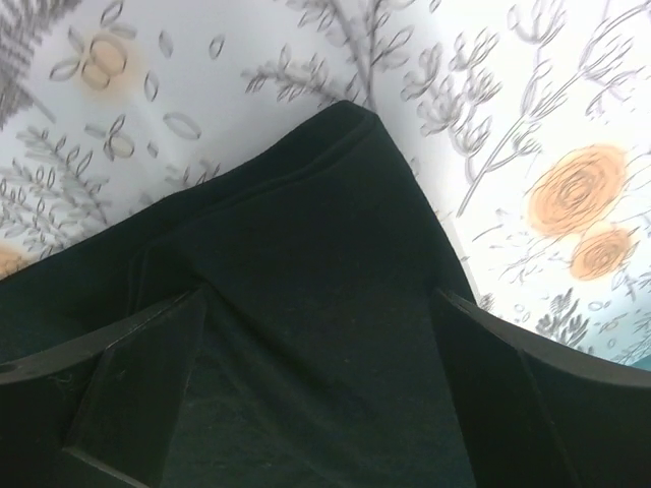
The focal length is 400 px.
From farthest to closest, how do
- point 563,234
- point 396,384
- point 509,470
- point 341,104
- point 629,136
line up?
point 396,384 → point 563,234 → point 629,136 → point 341,104 → point 509,470

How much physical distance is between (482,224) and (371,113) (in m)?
0.065

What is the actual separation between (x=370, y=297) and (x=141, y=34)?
0.113 meters

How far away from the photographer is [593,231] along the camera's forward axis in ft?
0.535

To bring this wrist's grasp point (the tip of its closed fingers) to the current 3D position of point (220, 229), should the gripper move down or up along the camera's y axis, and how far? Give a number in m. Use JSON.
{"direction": "up", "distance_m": 0.024}

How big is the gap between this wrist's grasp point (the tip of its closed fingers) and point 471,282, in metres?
0.070

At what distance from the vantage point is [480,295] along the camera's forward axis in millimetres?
175

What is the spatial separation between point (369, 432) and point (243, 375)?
7.6 cm

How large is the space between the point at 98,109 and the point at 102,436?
84mm

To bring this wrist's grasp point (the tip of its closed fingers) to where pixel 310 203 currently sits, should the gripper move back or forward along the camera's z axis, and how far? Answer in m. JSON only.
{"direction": "back", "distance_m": 0.019}

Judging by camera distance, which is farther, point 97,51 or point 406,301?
point 406,301

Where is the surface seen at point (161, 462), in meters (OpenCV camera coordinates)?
(-0.044, 0.060, 0.111)

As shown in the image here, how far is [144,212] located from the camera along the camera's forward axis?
0.420 feet

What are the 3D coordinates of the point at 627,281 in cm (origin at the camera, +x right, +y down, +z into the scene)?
(14.5, 1.6, 18.5)

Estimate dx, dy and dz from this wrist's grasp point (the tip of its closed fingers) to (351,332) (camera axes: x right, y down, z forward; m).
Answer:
(0.015, 0.017, 0.014)

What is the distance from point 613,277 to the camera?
182 mm

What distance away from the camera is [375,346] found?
0.555ft

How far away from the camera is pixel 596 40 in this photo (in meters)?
0.118

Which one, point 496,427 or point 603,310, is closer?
point 496,427

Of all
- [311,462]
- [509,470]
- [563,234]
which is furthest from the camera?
[311,462]

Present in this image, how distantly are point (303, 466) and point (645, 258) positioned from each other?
191mm

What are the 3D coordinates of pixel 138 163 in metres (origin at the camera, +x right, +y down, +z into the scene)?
(-0.054, -0.025, 0.119)

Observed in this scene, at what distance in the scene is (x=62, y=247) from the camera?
13.2cm

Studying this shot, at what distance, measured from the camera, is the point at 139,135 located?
0.376 feet

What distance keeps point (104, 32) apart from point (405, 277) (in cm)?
12.1

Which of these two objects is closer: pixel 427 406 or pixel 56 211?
pixel 56 211

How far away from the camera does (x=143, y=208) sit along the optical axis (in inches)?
5.04
